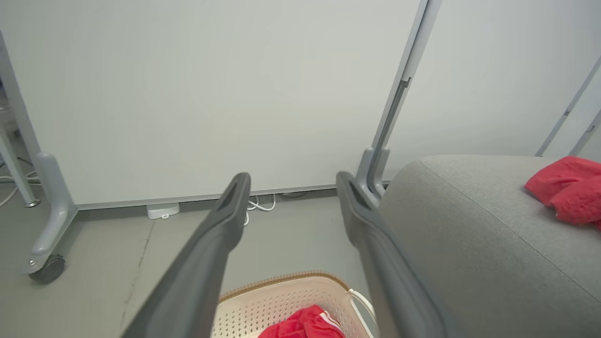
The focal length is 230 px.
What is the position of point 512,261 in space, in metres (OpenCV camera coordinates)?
(0.351, 0.166, 0.364)

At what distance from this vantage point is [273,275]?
61.4 cm

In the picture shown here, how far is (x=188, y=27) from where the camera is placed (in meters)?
0.50

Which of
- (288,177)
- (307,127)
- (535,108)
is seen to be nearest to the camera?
(307,127)

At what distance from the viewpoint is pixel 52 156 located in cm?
53.1

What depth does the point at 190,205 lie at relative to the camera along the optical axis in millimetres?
787

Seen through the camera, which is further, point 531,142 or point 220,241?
point 531,142

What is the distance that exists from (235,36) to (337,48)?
276mm

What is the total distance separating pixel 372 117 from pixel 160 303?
81.3 centimetres

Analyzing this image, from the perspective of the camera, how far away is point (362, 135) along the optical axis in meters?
0.82

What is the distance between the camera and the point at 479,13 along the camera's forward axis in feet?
2.30

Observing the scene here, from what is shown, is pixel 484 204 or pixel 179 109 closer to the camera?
pixel 484 204

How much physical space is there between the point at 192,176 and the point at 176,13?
1.382 ft

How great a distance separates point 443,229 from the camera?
0.48 m

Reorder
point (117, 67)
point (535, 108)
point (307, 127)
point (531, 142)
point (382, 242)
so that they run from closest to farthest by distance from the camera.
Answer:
point (382, 242), point (117, 67), point (307, 127), point (535, 108), point (531, 142)

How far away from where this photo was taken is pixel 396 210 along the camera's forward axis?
62.2 centimetres

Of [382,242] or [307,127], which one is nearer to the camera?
[382,242]

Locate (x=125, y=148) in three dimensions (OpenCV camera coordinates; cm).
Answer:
(-45.4, -3.4, 58.1)

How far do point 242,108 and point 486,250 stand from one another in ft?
2.05

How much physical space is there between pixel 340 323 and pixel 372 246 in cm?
50.3

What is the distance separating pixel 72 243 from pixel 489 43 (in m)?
1.44

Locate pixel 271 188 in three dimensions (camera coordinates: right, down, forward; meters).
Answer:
(-0.103, 0.093, 0.802)

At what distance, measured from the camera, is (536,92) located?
95.5cm
